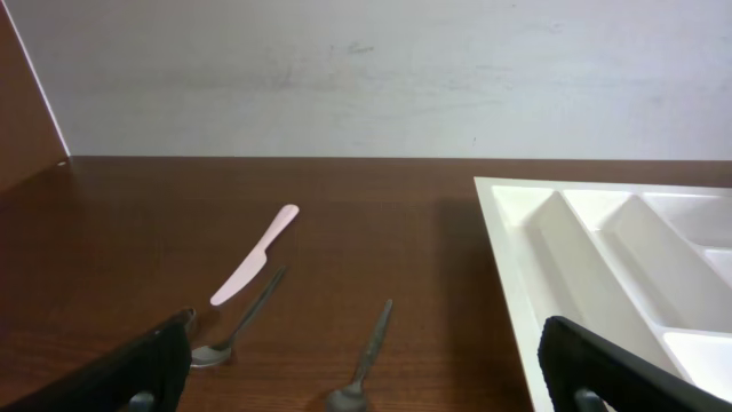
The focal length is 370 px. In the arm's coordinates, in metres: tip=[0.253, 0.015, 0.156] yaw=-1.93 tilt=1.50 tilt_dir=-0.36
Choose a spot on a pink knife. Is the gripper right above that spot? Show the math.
Pink knife: at (255, 261)
Going straight down, the gripper lands: below the image
Offset right in the image ≈ -0.115 m
Offset up in the image ≈ 0.236 m
Image right, in the arm's axes = (cos(yaw), sin(yaw)) = (cos(-1.93), sin(-1.93)) = (-0.352, -0.936)
Image up, in the arm's axes = (-sin(yaw), cos(yaw)) = (0.936, -0.352)
Move = offset right * image right + offset up * image up = -0.115 * (-0.352, -0.936) + 0.236 * (0.936, -0.352) = (0.261, 0.025) m
New position = tip + move = (0.253, 0.015) + (0.261, 0.025) = (0.514, 0.040) m
Distance to move = sqrt(0.261^2 + 0.025^2) = 0.262 m
Lined up (within 0.02 m)? 0.262 >= 0.02, so no
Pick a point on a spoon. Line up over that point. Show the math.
Spoon: at (209, 355)
Going straight down, the gripper lands: below the image
Offset right in the image ≈ -0.120 m
Offset up in the image ≈ 0.120 m
Image right, in the arm's axes = (cos(yaw), sin(yaw)) = (cos(-1.93), sin(-1.93)) = (-0.352, -0.936)
Image up, in the arm's axes = (-sin(yaw), cos(yaw)) = (0.936, -0.352)
Move = offset right * image right + offset up * image up = -0.120 * (-0.352, -0.936) + 0.120 * (0.936, -0.352) = (0.155, 0.070) m
New position = tip + move = (0.253, 0.015) + (0.155, 0.070) = (0.408, 0.085) m
Distance to move = sqrt(0.155^2 + 0.070^2) = 0.170 m
Lined up already (within 0.02 m)? 0.170 >= 0.02, so no
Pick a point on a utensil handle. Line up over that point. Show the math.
Utensil handle: at (288, 212)
Going straight down, the gripper lands: below the image
Offset right in the image ≈ -0.098 m
Offset up in the image ≈ 0.327 m
Image right, in the arm's axes = (cos(yaw), sin(yaw)) = (cos(-1.93), sin(-1.93)) = (-0.352, -0.936)
Image up, in the arm's axes = (-sin(yaw), cos(yaw)) = (0.936, -0.352)
Move = offset right * image right + offset up * image up = -0.098 * (-0.352, -0.936) + 0.327 * (0.936, -0.352) = (0.341, -0.023) m
New position = tip + move = (0.253, 0.015) + (0.341, -0.023) = (0.594, -0.008) m
Distance to move = sqrt(0.341^2 + (-0.023)^2) = 0.342 m
Lined up already (within 0.02 m)? 0.342 >= 0.02, so no
